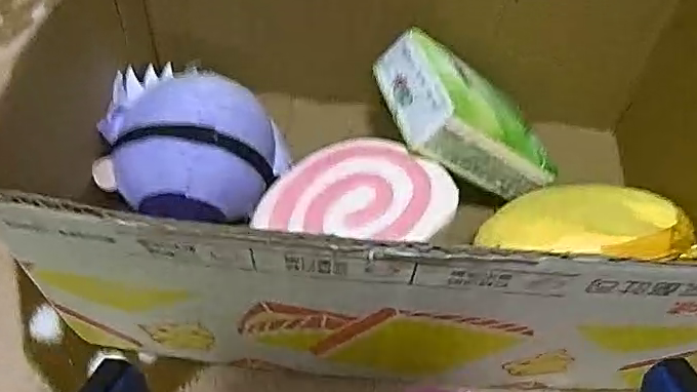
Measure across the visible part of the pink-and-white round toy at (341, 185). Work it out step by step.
Physical size ~ 6.4 cm
Opposite edges: (278, 179), (458, 198)
Size in the image = sqrt((458 - 278)**2 + (198 - 179)**2) = 181 px
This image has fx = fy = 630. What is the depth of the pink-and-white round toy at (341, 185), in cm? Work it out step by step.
Depth = focal length * physical size / size in the image = 630 * 6.4 / 181 = 22.3 cm
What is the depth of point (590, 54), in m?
0.276
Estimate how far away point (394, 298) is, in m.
0.170
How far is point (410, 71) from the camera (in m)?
0.243
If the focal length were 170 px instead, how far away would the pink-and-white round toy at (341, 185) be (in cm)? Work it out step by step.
Depth = focal length * physical size / size in the image = 170 * 6.4 / 181 = 6.0 cm
